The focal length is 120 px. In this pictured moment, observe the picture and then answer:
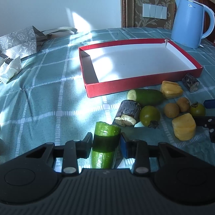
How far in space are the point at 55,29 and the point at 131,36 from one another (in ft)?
1.10

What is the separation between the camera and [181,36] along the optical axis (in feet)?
1.33

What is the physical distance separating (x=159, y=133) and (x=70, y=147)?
15.3 cm

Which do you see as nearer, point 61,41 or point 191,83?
point 191,83

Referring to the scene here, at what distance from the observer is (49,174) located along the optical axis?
0.05 m

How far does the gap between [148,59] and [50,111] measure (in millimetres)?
287

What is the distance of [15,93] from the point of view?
26.3 cm

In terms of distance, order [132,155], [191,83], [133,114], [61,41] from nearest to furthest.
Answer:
[132,155] → [133,114] → [191,83] → [61,41]

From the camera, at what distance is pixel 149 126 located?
0.602 ft

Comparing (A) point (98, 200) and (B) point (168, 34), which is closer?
(A) point (98, 200)

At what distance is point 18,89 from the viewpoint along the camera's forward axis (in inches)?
10.80

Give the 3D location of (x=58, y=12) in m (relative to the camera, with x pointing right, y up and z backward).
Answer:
(-0.283, 0.552, -0.513)

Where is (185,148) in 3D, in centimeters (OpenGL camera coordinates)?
(12.8, -6.8, -16.6)

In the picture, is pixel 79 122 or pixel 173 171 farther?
pixel 79 122

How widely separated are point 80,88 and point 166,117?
7.26 inches

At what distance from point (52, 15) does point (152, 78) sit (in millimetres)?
694

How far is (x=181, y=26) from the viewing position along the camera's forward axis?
0.38 meters

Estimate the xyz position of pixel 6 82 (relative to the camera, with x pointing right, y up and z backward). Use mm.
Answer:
(-337, 81, -303)

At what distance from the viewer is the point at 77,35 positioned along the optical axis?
49.0 cm

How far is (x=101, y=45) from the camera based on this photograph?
13.39 inches

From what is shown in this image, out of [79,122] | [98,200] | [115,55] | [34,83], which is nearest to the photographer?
[98,200]

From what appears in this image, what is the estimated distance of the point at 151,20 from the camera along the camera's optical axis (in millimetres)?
577

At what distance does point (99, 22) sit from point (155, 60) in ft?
1.71
